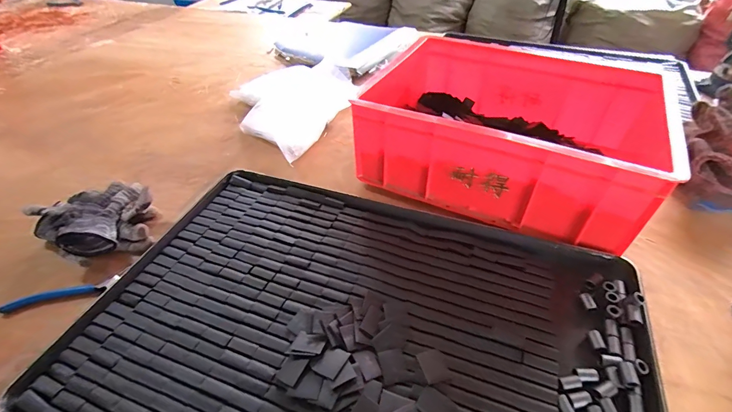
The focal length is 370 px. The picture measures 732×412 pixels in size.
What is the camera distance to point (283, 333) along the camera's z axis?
1.315 ft

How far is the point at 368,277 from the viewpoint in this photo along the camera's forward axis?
0.459 metres

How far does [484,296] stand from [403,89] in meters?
0.392

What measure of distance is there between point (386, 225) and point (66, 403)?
0.394 metres

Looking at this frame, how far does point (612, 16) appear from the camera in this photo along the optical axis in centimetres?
185.0

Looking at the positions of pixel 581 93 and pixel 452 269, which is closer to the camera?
pixel 452 269

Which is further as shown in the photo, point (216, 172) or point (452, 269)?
point (216, 172)

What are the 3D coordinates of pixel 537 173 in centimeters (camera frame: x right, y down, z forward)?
(21.1, -3.9, 45.0)

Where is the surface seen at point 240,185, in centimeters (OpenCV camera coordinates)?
(-20.2, -3.3, 59.0)

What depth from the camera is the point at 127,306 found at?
1.414 ft

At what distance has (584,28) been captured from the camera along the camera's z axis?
6.574 ft

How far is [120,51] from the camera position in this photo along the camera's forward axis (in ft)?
3.499

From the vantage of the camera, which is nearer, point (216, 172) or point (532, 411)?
point (532, 411)

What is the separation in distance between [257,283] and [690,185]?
63.9 centimetres

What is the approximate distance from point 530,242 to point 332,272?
268mm

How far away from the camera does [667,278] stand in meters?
0.456

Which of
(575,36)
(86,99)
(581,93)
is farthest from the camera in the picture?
(575,36)

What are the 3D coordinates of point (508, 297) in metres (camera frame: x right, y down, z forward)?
(0.169, 0.109, 0.436)

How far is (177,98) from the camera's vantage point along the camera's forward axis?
2.763 feet

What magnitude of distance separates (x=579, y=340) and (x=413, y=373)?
0.633ft

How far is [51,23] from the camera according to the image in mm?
1173

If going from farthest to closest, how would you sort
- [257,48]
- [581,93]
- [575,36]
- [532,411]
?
[575,36]
[257,48]
[581,93]
[532,411]

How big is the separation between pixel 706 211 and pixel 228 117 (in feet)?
2.787
